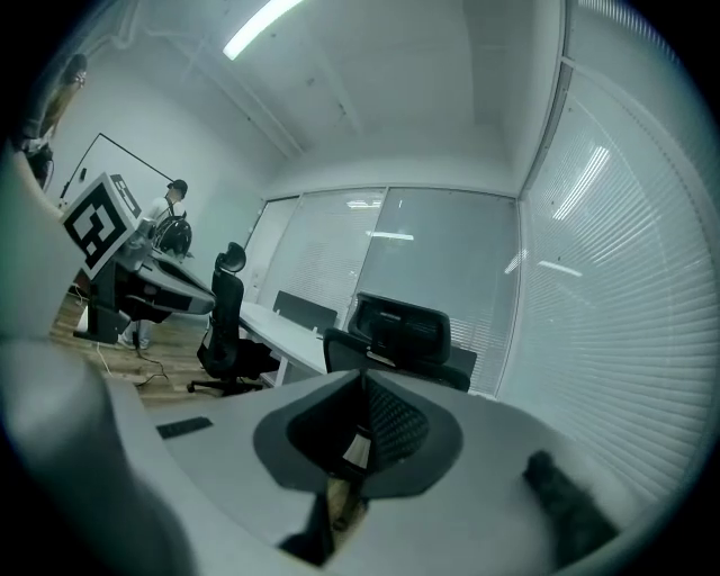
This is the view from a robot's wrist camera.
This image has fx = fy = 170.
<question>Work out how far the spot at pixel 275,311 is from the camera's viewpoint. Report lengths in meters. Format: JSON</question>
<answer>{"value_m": 1.80}</answer>
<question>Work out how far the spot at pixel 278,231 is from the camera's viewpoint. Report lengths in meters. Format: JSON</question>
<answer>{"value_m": 2.28}</answer>
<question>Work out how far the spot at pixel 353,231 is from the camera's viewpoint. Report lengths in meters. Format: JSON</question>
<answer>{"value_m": 1.71}</answer>
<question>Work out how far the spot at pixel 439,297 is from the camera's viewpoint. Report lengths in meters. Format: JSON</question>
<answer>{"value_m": 1.24}</answer>
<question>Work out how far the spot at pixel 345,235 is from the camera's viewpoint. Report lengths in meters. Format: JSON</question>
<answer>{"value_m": 1.73}</answer>
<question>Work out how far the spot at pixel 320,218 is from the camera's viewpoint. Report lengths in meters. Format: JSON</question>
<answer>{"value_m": 1.97}</answer>
